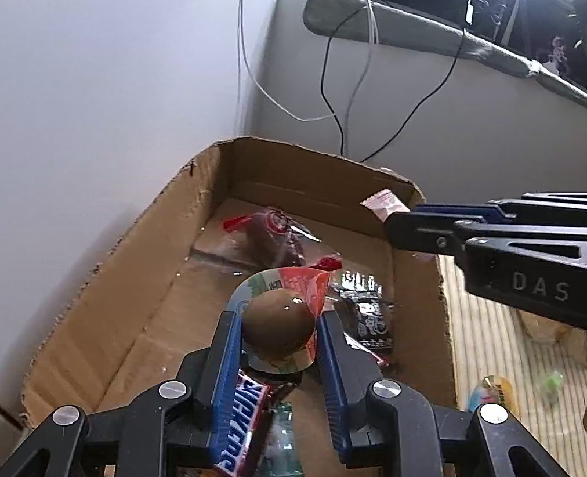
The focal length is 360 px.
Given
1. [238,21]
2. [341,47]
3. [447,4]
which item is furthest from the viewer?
[447,4]

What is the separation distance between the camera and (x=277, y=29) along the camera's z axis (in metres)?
0.534

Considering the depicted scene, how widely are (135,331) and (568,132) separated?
0.772 meters

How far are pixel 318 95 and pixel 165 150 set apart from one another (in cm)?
37.8

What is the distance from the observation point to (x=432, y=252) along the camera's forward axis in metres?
0.150

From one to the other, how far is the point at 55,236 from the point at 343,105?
534 millimetres

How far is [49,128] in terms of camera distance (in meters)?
0.141

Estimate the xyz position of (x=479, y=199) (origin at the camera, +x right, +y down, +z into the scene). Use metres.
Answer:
(0.383, -0.078, 0.660)

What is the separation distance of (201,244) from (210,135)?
0.638ft

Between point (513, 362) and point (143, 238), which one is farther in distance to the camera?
point (513, 362)

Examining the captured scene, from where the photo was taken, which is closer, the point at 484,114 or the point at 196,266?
the point at 196,266

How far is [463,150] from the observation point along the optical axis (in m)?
0.608

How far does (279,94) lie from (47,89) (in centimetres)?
51.8

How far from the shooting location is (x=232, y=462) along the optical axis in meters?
0.127

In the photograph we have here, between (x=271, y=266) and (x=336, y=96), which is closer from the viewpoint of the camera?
(x=271, y=266)

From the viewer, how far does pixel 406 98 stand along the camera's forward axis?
0.570 metres

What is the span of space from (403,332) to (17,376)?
9.25 inches

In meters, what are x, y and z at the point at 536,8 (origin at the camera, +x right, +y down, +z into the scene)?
(0.939, -0.861, 0.909)

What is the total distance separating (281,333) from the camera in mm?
119

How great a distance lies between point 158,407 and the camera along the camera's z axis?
0.071m

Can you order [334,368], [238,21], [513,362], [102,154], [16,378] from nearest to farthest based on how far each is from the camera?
1. [334,368]
2. [16,378]
3. [102,154]
4. [513,362]
5. [238,21]

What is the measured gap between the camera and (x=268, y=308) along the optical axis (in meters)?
0.122

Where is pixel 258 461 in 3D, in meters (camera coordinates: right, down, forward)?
(-0.014, 0.096, 0.132)
